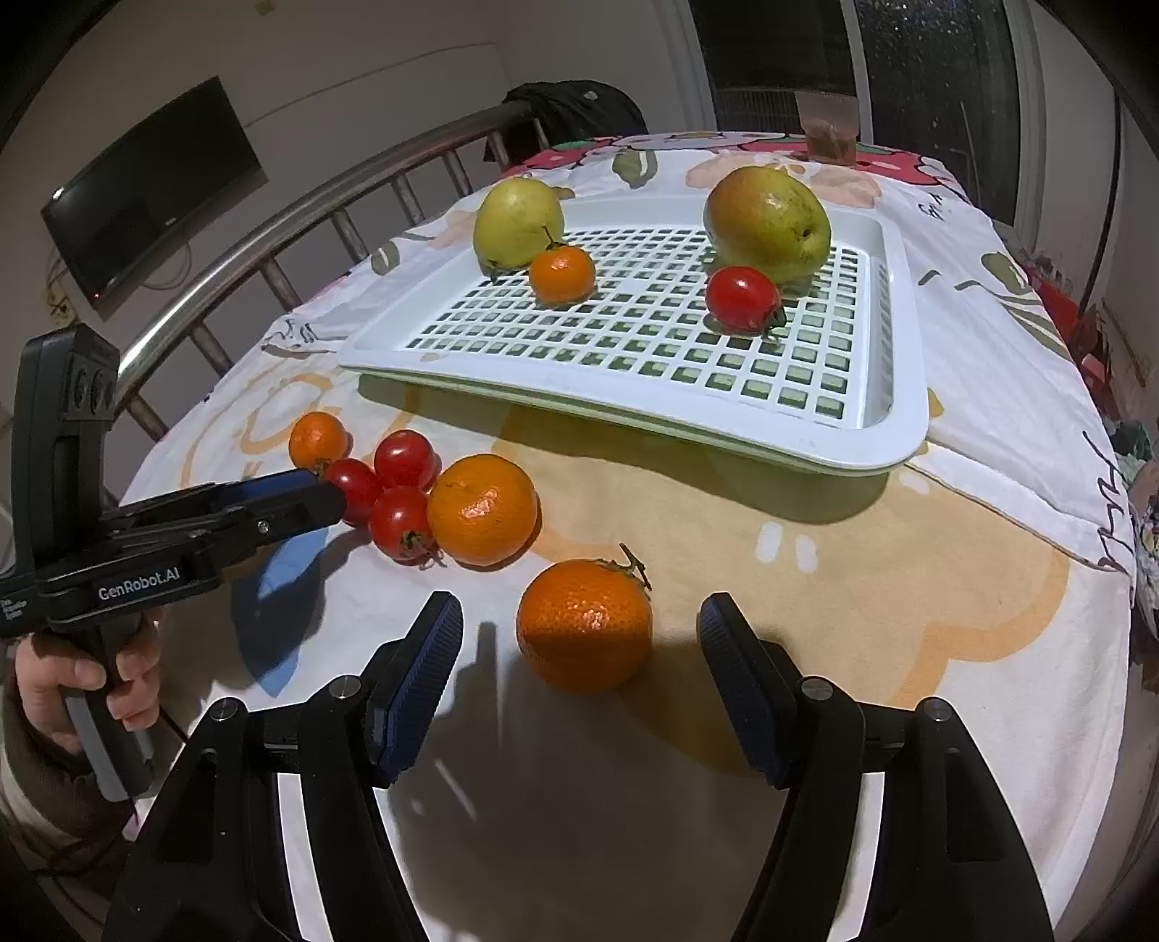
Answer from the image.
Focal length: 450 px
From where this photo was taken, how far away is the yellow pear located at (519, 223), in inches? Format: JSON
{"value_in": 10.7}
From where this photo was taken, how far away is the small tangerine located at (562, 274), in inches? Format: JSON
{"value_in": 9.1}
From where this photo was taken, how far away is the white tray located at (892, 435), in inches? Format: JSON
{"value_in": 4.2}
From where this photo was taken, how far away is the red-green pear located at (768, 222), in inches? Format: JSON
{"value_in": 6.8}
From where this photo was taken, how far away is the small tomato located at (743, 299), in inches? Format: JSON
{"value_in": 6.9}
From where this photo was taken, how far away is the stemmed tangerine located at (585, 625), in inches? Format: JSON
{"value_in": 4.3}
